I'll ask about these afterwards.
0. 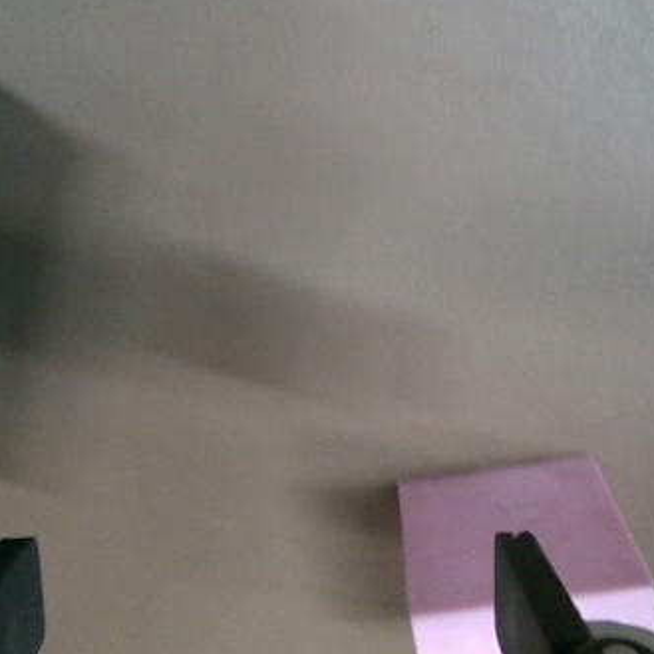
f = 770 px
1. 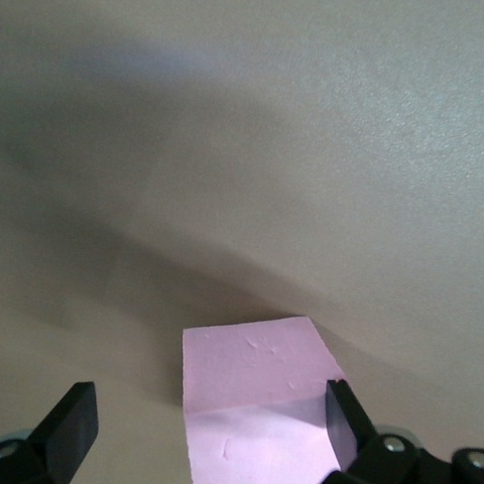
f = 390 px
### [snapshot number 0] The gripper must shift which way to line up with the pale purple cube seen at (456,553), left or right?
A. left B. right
B

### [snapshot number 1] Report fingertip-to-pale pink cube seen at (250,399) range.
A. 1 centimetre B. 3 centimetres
B

